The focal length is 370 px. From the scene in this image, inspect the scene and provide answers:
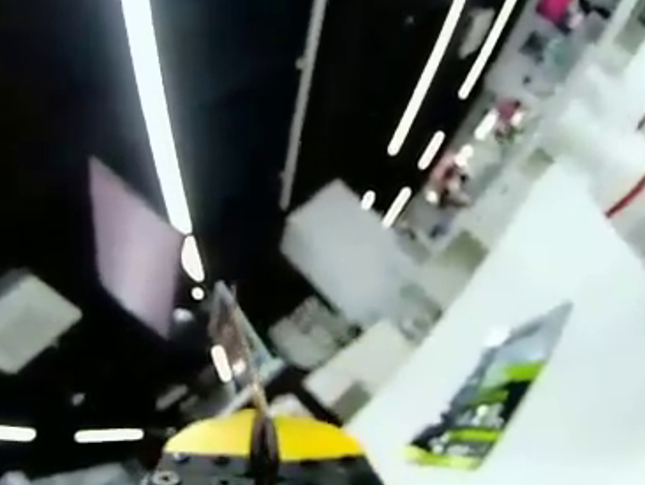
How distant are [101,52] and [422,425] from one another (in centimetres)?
227.0

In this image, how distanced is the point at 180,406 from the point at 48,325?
241.6 centimetres

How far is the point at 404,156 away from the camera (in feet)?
16.159

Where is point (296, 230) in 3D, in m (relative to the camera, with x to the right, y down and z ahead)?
(-0.328, -0.160, 4.831)

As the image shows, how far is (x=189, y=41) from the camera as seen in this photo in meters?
2.186

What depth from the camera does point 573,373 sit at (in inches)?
7.23

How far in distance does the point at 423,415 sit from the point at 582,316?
0.202 metres

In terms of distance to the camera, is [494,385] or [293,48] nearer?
[494,385]

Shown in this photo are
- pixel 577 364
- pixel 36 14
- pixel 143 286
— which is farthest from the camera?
pixel 36 14

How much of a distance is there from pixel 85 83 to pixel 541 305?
7.682ft

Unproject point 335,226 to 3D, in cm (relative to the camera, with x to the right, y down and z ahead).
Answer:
(16.7, -20.0, 472.2)

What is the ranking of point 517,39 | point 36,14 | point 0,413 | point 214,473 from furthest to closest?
1. point 517,39
2. point 0,413
3. point 36,14
4. point 214,473

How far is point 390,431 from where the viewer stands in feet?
1.309

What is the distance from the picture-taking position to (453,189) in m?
4.534

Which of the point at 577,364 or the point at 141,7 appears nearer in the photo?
the point at 577,364

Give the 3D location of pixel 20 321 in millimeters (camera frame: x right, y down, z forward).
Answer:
(-2245, 598, 2099)

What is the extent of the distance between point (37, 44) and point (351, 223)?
3.899m

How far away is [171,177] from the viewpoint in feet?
8.340

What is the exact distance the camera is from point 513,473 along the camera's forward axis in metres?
0.156

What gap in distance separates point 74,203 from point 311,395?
7.331 ft

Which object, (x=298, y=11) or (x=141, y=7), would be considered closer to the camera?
(x=141, y=7)

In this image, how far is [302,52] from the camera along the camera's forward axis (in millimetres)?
3012

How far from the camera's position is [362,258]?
451.4 cm
